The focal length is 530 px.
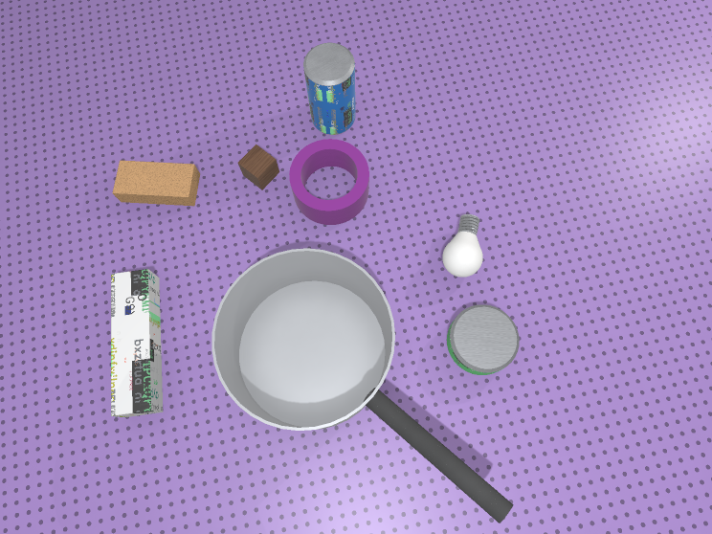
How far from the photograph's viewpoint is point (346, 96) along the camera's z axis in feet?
2.326

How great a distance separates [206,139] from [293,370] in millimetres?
368

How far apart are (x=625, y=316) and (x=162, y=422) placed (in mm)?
608

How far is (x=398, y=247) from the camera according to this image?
0.732m

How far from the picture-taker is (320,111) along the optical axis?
73.3 centimetres

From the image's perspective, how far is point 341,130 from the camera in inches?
30.56

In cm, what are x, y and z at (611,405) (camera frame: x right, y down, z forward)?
(31.5, 17.1, 66.6)

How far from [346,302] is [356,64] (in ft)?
1.246

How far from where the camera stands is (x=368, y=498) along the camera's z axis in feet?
2.081

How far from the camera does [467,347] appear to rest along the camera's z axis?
65.4 centimetres

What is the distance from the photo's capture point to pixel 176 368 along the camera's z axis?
2.241ft

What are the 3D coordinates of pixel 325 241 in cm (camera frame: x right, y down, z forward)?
(-4.2, -3.5, 73.6)

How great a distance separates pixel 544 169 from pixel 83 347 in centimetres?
67.5

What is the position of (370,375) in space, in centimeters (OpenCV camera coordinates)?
(1.9, 13.7, 67.5)

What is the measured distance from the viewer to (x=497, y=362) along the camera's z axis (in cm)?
64.8

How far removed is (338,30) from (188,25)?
24.1cm

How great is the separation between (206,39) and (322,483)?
2.238 ft

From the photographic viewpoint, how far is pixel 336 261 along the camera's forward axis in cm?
62.5

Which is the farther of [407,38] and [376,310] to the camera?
[407,38]
